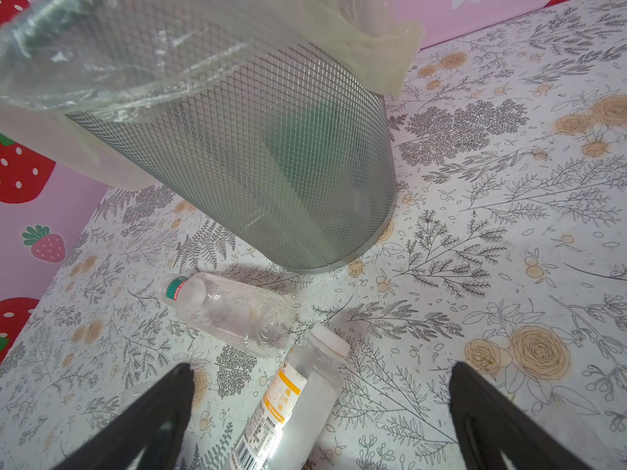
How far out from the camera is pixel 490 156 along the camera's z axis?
0.311 m

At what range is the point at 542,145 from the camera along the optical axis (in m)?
0.291

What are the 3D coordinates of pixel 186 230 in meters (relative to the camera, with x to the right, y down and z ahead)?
(-0.233, -0.008, 0.494)

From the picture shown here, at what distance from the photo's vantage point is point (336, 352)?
24.2cm

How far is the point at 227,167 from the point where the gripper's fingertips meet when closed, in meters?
0.134

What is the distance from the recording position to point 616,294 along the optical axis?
208 millimetres

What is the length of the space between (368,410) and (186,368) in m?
0.209

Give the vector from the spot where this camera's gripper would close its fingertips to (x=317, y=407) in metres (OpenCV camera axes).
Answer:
(0.000, 0.089, 0.131)

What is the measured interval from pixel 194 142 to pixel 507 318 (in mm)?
282

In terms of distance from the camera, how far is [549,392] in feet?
0.653

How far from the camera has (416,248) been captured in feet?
0.974

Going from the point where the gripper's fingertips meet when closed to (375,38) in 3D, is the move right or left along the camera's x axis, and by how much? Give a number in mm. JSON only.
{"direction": "right", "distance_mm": 36}

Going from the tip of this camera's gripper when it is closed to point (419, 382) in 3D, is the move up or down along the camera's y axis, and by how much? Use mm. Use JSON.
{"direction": "down", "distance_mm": 76}

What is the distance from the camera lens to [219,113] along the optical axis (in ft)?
0.469

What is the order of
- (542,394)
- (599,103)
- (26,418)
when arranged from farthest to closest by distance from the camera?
(26,418), (599,103), (542,394)

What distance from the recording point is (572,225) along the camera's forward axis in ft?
0.797

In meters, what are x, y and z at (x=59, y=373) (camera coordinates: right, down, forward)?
(-0.417, 0.212, 0.451)

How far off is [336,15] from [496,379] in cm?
27.2

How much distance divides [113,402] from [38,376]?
0.712 feet

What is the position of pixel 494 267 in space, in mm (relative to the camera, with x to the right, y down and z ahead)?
(179, 30, 255)

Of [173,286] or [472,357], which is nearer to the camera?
[472,357]

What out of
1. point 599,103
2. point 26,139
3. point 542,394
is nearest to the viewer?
point 26,139

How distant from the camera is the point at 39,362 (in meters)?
0.488

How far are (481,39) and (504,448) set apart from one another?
538mm

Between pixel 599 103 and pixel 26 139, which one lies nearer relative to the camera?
pixel 26 139

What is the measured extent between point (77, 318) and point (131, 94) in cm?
56.2

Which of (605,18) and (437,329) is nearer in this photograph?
(437,329)
